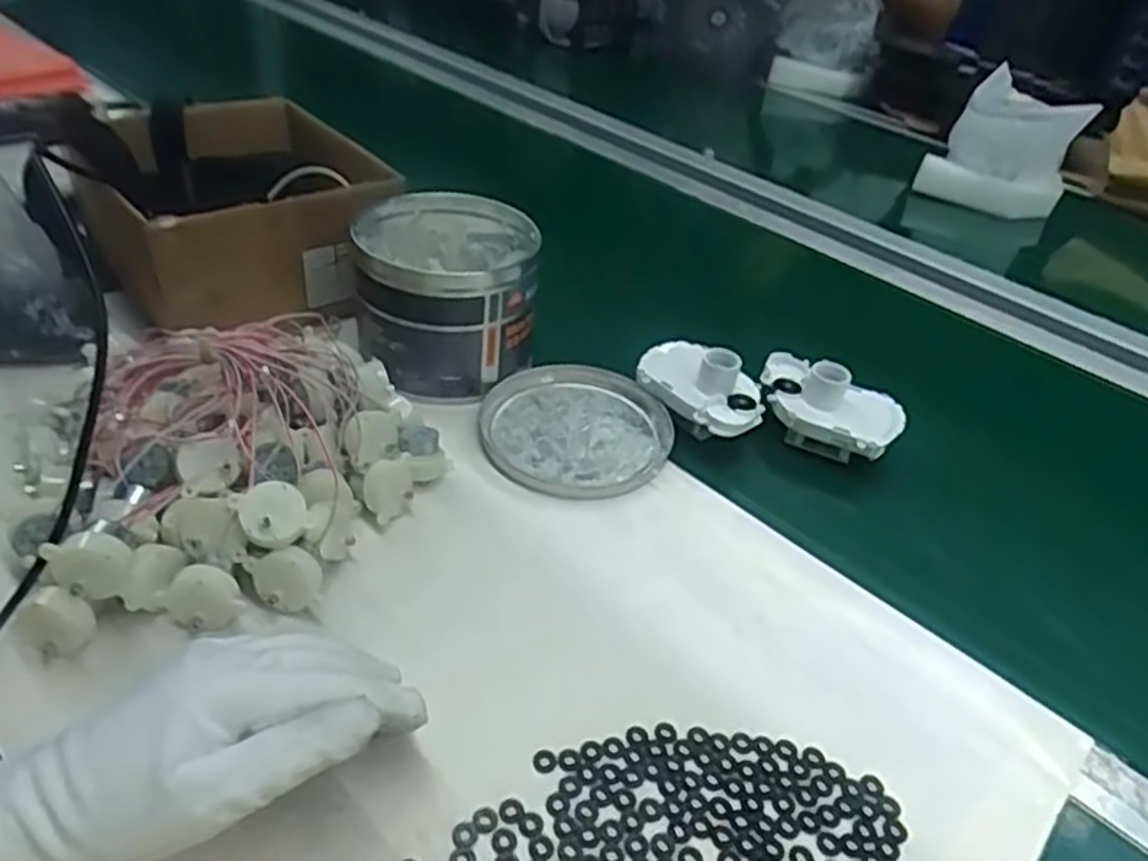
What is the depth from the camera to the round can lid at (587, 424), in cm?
57.2
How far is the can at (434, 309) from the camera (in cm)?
60.9
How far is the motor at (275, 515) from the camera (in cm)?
41.9
